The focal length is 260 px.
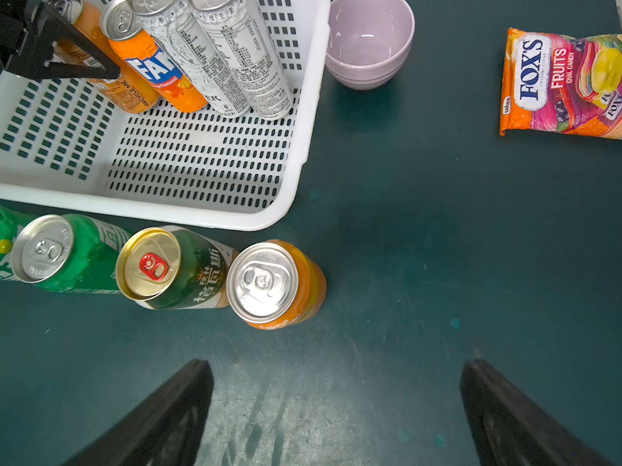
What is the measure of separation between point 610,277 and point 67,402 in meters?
0.62

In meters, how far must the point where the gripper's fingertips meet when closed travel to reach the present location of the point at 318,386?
0.21

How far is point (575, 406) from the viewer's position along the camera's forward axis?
0.24 metres

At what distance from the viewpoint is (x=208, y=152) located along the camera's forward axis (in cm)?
37.9

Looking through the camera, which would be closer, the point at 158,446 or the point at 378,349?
the point at 158,446

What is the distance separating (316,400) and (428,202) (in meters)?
0.24

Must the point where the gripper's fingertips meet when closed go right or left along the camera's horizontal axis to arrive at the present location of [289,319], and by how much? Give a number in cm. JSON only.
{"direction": "left", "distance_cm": 2.3}

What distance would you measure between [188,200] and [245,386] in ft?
0.74

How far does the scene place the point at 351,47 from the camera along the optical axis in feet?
1.18

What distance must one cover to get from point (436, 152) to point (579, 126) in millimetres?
164

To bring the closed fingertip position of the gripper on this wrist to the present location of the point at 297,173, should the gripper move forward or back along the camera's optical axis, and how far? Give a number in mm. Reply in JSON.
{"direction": "forward", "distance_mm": 133}

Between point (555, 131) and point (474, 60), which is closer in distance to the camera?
point (555, 131)

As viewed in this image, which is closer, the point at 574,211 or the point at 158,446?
the point at 158,446

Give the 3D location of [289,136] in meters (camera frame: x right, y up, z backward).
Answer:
(-0.027, 0.123, -0.358)

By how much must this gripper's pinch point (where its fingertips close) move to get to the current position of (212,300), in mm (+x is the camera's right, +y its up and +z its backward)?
(-104, -13, -173)

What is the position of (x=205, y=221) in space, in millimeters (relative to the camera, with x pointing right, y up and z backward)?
(-89, 9, -231)

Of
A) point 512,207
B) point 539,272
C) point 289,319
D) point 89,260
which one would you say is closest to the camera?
point 289,319

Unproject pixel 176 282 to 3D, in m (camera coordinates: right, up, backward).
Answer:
(-0.104, -0.036, -0.215)

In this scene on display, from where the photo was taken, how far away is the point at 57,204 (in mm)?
263

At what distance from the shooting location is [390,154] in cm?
33.3

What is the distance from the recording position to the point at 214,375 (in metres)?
0.30

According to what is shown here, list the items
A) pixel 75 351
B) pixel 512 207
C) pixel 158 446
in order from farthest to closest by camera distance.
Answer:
pixel 75 351, pixel 512 207, pixel 158 446

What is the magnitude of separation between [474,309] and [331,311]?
0.16m

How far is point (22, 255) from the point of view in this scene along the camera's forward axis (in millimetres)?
240

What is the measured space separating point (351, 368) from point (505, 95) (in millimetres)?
362

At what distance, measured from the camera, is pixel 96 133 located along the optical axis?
15.10 inches

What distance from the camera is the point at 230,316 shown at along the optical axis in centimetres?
31.6
